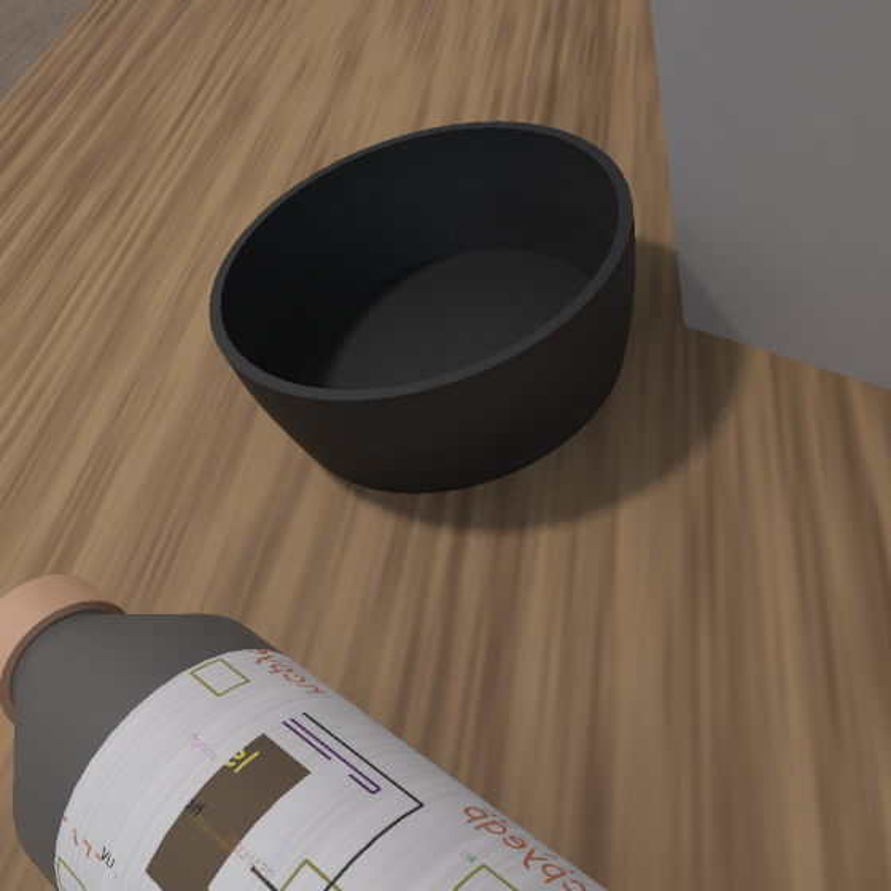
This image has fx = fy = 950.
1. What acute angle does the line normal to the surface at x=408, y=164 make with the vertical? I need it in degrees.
86°
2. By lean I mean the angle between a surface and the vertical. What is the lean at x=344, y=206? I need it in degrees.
6°
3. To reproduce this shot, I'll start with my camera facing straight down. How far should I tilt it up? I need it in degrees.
45°
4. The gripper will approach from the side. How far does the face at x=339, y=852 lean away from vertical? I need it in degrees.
78°
